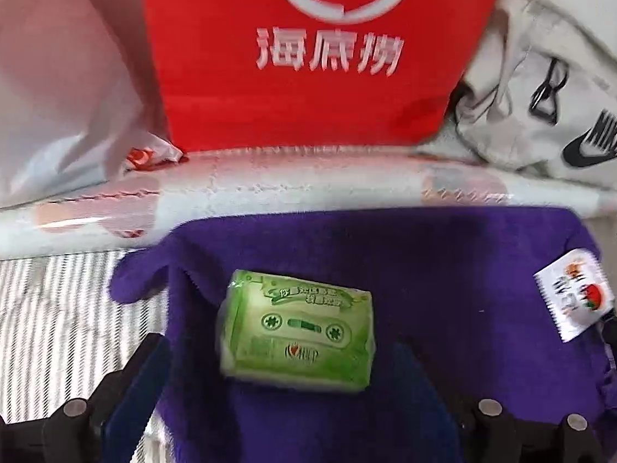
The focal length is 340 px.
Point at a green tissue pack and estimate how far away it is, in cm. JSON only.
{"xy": [296, 330], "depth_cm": 16.0}
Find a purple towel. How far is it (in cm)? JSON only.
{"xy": [453, 285], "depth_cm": 20.6}
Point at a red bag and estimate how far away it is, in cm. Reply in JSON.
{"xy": [327, 5], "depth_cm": 15.8}
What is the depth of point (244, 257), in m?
0.179
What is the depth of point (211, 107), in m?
0.218
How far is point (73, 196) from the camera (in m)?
0.181
